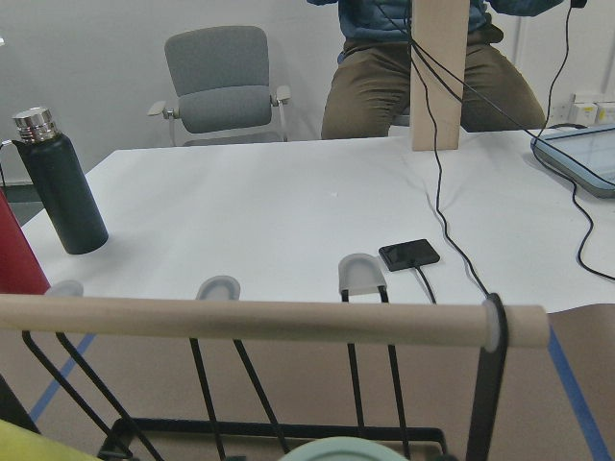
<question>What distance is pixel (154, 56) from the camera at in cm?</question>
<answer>216.7 cm</answer>
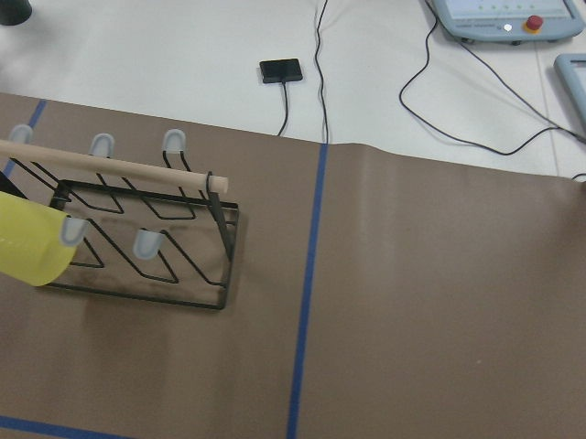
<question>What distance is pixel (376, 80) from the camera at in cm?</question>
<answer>79.5 cm</answer>
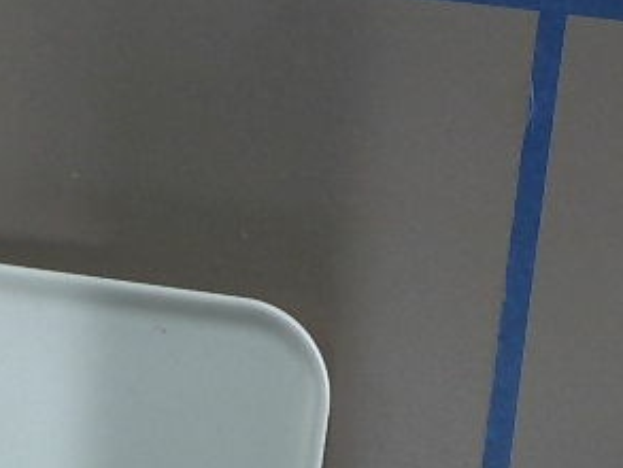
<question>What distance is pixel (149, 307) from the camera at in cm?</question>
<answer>36.6 cm</answer>
